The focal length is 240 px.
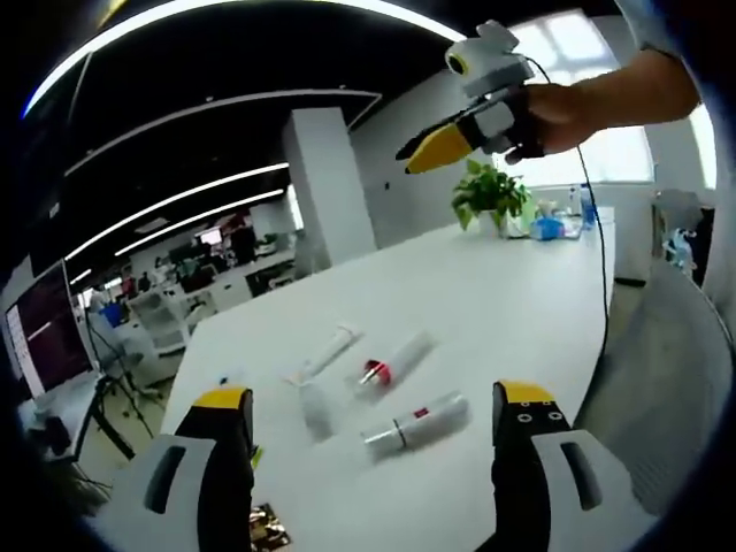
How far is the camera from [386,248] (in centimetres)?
135.9

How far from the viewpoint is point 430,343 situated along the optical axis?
40.2 cm

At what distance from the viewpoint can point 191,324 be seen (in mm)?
1482

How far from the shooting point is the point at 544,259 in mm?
607

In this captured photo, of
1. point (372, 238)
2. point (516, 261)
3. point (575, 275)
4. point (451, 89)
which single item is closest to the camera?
point (575, 275)

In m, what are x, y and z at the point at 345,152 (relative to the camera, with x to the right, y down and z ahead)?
(-0.359, -1.658, 2.979)

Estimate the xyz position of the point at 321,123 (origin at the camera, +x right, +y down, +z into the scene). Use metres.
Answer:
(-0.679, -2.031, 2.759)

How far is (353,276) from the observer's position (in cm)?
97.4

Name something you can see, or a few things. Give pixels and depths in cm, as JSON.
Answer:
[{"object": "white bench", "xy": [518, 288], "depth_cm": 49.6}, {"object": "potted plant", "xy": [488, 192], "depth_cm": 95.0}]

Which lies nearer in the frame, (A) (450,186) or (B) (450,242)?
(B) (450,242)

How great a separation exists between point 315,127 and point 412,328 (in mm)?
3161

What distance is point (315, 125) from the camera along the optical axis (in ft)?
8.94

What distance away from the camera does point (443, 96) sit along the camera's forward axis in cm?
230.5

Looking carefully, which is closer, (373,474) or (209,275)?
(373,474)

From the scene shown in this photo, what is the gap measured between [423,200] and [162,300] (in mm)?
3159

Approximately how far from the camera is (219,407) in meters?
0.07

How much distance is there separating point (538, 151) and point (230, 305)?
2469mm

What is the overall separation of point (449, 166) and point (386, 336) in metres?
2.78
